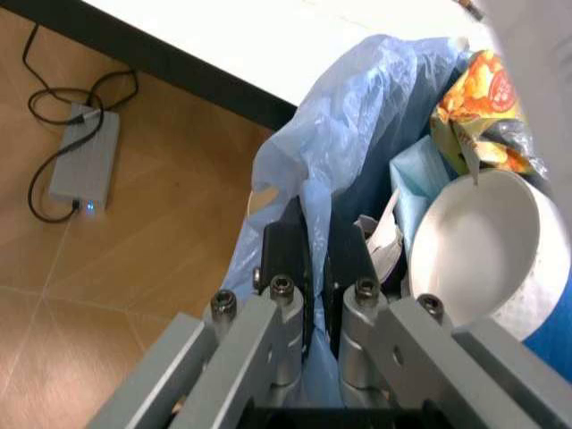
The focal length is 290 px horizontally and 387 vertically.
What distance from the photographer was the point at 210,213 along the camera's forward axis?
3.310 ft

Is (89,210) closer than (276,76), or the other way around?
(276,76)

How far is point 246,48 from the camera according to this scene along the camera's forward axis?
236mm

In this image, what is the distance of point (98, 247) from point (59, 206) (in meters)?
0.14

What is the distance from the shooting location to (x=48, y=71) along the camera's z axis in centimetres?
95.1

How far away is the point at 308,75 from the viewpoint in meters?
0.25

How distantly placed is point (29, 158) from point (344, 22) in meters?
0.98

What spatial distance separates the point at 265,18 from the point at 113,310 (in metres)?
0.78

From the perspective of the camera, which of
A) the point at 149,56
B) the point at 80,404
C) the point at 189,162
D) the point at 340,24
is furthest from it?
the point at 189,162

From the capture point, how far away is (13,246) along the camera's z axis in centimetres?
76.3

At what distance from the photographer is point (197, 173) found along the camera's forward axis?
1041mm

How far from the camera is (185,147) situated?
3.464 feet

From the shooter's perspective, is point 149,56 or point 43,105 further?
point 43,105

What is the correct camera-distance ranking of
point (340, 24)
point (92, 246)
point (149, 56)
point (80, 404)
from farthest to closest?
point (92, 246) → point (80, 404) → point (340, 24) → point (149, 56)

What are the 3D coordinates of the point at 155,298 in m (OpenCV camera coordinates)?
(-0.382, 0.172, 0.853)

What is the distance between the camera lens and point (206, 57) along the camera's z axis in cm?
21.9

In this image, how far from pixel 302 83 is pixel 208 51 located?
0.259 ft

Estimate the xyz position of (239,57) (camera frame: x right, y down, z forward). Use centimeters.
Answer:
(-3.6, -9.8, 23.0)

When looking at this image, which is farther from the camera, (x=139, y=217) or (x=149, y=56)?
(x=139, y=217)

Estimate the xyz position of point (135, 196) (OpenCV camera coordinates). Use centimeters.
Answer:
(-48.1, -6.0, 92.9)

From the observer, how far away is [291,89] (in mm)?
241

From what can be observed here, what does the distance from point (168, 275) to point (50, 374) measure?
32.5cm

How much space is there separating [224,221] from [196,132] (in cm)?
29.1
